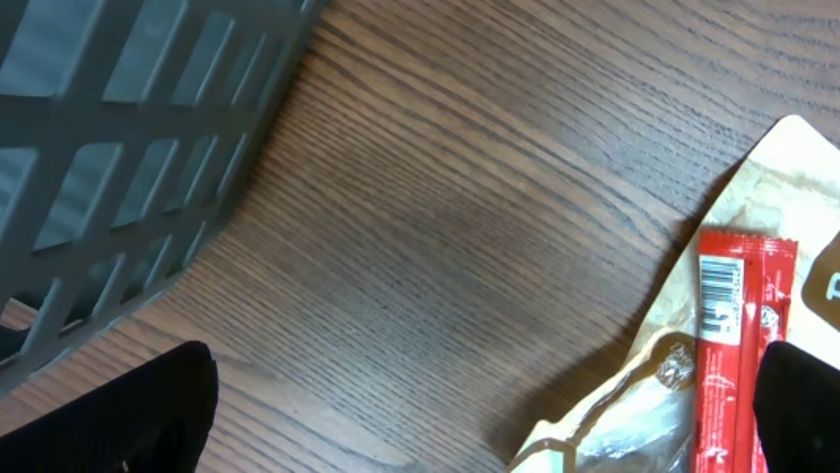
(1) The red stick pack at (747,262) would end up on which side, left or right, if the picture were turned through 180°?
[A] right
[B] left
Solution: B
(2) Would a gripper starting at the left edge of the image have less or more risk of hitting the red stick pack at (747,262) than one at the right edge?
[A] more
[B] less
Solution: B
